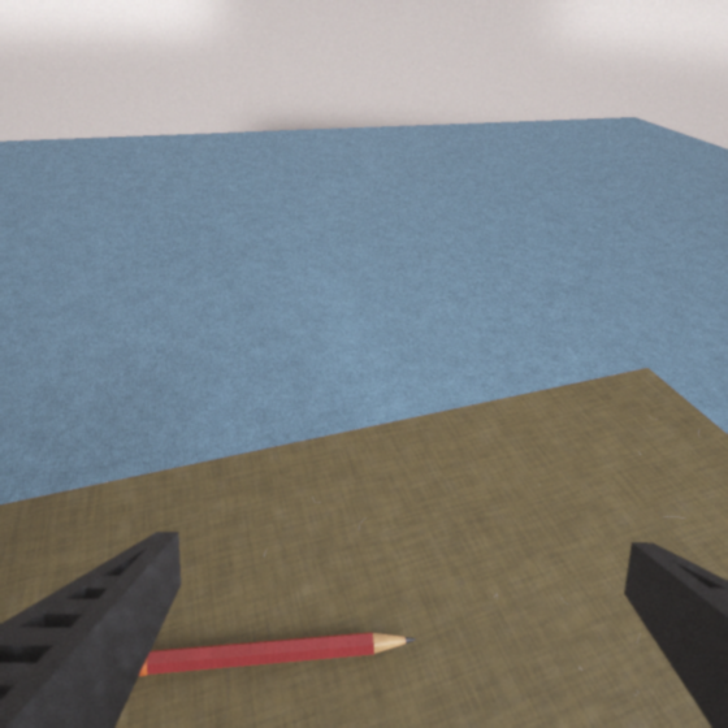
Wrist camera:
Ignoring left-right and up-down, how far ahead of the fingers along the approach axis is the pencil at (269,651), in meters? approximately 0.072 m
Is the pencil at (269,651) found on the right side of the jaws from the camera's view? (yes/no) no
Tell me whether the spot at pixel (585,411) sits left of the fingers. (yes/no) no
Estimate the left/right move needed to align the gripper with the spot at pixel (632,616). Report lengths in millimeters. 103 mm right
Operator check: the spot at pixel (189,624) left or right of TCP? left
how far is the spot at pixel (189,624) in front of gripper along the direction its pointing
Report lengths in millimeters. approximately 86 mm
